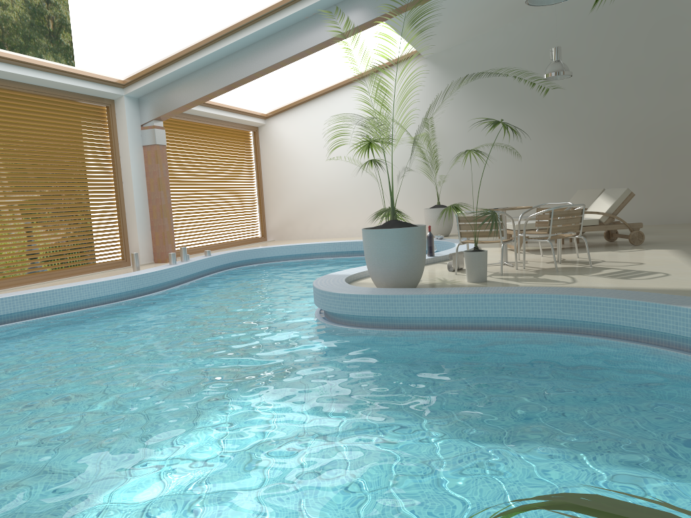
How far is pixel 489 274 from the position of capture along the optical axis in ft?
22.5

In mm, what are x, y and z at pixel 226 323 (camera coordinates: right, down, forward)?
(-1253, 678, 6298)

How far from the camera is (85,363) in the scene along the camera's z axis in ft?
16.3

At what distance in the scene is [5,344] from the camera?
593cm

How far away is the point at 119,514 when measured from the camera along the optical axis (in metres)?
2.42

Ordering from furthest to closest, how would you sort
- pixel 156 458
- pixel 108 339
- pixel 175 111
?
pixel 175 111 > pixel 108 339 > pixel 156 458

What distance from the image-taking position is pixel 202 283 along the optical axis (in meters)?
9.82

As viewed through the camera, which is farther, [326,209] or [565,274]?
[326,209]

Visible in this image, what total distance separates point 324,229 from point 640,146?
7.48 metres

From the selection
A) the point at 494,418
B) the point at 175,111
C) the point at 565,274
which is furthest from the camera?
the point at 175,111

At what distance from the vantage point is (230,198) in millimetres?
14773

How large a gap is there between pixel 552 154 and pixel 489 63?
2514mm

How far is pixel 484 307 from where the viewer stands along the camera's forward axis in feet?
16.8

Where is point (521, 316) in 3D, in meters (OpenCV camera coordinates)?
(1.48, 0.48, 5.03)

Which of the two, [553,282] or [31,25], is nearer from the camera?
[553,282]

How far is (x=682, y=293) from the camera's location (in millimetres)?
4950

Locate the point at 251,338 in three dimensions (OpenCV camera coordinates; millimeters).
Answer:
(-862, 733, 5482)

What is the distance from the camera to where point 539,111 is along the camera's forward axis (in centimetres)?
1328

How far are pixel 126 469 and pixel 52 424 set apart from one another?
3.20 feet

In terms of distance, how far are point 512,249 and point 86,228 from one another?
7.20 m

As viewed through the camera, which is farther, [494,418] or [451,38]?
[451,38]

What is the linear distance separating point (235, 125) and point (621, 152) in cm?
885

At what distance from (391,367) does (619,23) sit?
11413mm
